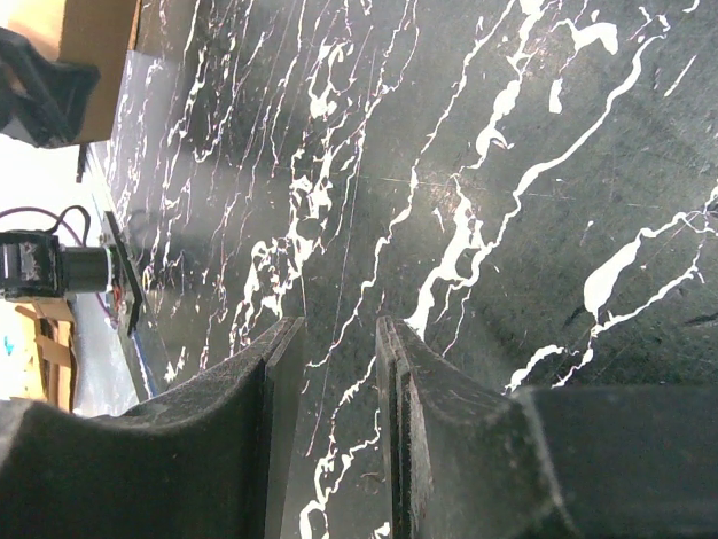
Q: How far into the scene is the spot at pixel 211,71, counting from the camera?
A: 37.1 centimeters
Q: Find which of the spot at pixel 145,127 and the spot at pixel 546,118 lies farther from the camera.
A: the spot at pixel 145,127
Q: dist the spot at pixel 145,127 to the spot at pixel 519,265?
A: 48.6 centimeters
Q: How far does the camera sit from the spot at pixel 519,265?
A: 16.5 centimeters
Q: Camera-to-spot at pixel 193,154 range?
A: 40.2 centimeters
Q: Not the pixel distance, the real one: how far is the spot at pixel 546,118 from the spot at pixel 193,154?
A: 32.9 centimeters
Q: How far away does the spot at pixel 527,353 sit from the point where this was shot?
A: 16.3 centimeters
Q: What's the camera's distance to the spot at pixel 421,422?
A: 8.0 centimeters
